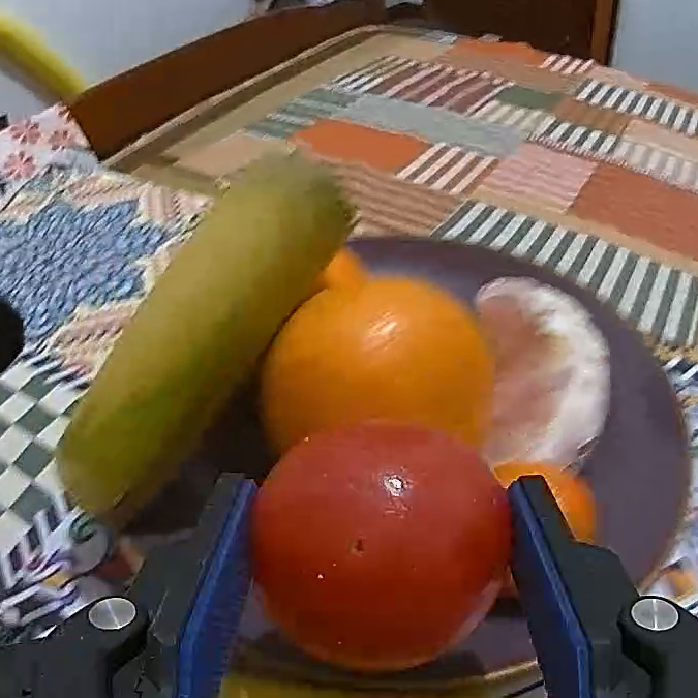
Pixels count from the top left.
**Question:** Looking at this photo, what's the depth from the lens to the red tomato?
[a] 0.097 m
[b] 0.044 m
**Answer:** [a] 0.097 m

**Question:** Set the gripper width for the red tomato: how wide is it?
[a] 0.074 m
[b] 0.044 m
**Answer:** [b] 0.044 m

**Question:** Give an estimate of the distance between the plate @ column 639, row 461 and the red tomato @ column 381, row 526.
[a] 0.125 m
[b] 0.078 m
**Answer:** [a] 0.125 m

